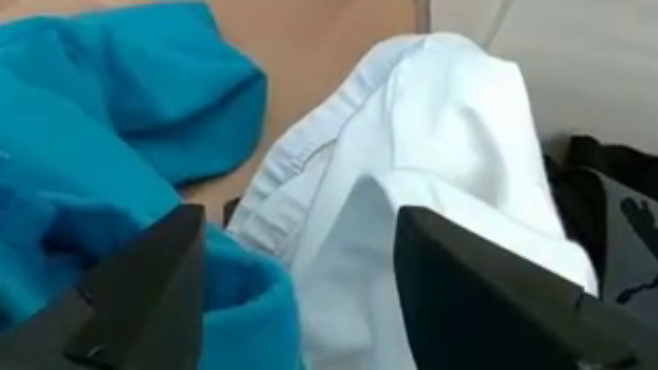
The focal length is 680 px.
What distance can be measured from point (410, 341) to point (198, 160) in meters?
0.185

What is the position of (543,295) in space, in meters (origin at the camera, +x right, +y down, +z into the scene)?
(0.022, 0.011, 0.078)

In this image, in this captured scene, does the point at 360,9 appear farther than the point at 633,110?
Yes

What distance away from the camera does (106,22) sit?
0.260m

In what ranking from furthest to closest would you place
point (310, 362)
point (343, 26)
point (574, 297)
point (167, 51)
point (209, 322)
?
1. point (343, 26)
2. point (167, 51)
3. point (310, 362)
4. point (209, 322)
5. point (574, 297)

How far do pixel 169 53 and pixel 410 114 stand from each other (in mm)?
122

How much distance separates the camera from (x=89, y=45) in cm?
23.4

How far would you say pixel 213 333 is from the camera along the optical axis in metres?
0.130

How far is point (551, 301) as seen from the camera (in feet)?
0.251

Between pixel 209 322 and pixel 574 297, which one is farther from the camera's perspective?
pixel 209 322

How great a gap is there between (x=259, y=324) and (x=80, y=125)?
0.097 m

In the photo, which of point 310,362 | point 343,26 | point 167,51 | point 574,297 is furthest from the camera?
point 343,26

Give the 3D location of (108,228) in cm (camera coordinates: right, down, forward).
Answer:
(-5.2, 1.0, 15.6)

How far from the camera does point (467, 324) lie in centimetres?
8.3

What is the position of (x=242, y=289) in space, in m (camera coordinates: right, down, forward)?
(-0.018, 0.021, 0.142)

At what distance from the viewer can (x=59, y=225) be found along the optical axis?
0.499ft

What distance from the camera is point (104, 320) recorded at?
0.067 m

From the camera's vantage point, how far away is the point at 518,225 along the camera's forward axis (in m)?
0.172

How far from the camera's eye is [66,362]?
5.9 centimetres

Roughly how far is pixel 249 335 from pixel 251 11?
25.9 centimetres

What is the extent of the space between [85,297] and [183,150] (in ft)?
0.665

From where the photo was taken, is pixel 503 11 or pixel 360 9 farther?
pixel 360 9

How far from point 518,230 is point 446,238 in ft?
0.272
